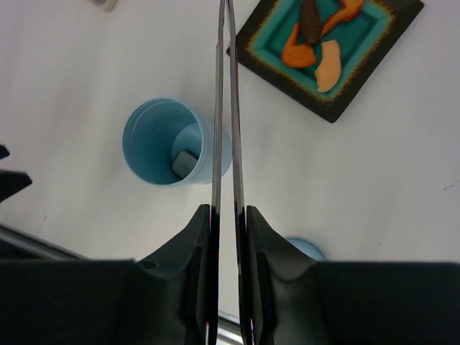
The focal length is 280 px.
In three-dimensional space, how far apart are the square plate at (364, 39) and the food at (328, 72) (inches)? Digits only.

2.9

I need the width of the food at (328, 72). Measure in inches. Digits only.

1.3

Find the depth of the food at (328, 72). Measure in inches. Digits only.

16.3

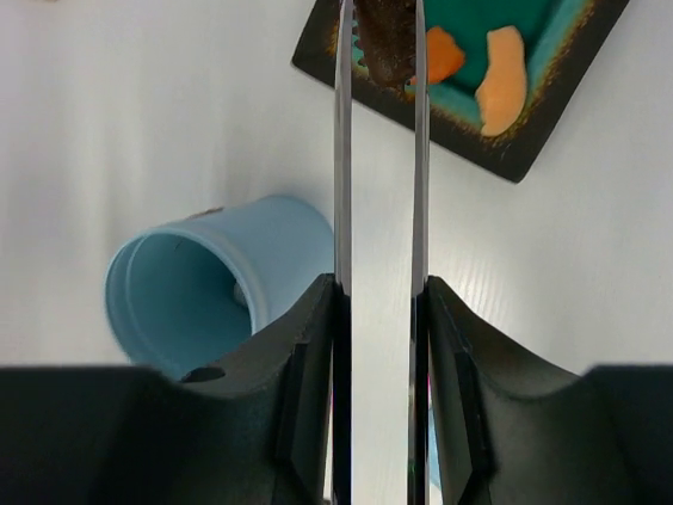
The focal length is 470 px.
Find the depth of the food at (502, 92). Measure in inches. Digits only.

13.5

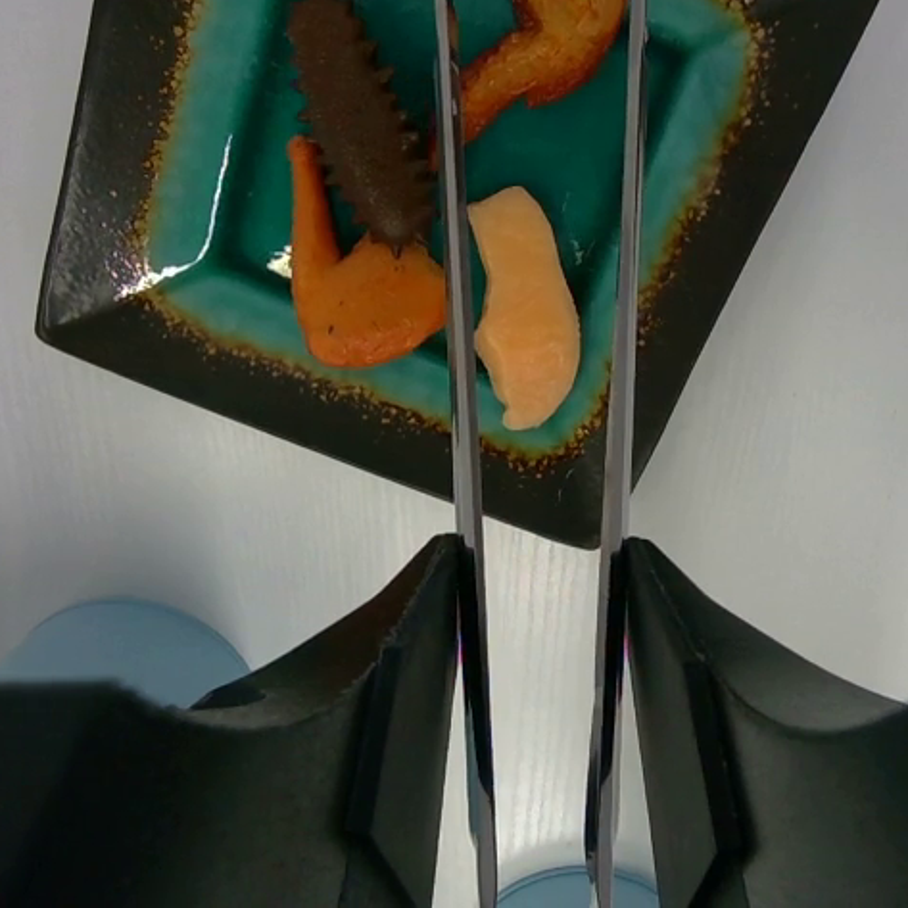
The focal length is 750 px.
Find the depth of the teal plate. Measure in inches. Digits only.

9.8

